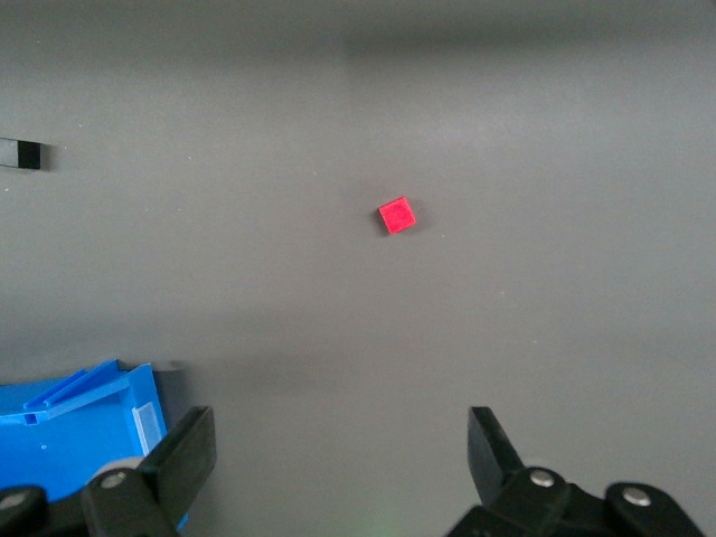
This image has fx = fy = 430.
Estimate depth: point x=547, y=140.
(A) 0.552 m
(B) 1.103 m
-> (A)
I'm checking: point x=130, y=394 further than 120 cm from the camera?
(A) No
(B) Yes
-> (A)
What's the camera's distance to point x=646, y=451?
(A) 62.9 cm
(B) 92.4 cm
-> (A)
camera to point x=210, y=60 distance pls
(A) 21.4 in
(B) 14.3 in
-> (A)
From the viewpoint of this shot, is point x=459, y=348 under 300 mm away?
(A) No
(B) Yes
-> (A)
